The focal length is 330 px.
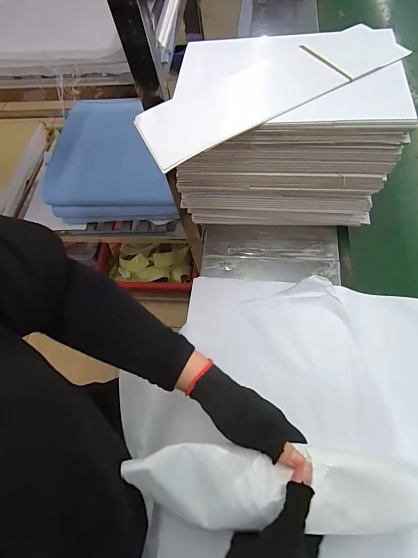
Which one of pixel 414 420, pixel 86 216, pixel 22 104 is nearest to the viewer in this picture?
pixel 414 420

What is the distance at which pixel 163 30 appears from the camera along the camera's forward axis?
17.59 inches

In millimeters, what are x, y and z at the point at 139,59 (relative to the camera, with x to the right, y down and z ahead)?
(-96, -306, 427)

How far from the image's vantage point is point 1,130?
1113 mm

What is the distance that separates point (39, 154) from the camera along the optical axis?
43.23 inches

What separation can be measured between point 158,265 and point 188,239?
32.5 cm

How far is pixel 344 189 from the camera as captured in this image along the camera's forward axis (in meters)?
0.46

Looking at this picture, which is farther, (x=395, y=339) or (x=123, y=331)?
(x=395, y=339)

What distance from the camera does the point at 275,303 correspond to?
1.688 feet

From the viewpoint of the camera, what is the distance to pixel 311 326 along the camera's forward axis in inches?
19.60

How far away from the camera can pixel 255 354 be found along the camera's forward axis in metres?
0.50

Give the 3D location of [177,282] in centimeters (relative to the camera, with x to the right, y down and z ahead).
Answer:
(-10.6, 0.4, 113.9)

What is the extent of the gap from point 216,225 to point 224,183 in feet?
0.42

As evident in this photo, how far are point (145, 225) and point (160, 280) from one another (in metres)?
0.28

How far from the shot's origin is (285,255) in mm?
556

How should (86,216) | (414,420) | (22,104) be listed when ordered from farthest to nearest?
(22,104) > (86,216) > (414,420)

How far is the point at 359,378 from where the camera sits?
484mm

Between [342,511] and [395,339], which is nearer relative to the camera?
[342,511]

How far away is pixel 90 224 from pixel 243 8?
85.3cm

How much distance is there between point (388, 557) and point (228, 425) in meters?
0.25

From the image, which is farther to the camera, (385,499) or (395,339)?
(395,339)

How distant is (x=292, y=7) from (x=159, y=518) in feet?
4.28

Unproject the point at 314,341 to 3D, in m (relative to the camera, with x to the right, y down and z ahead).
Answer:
(0.158, 0.090, 0.494)
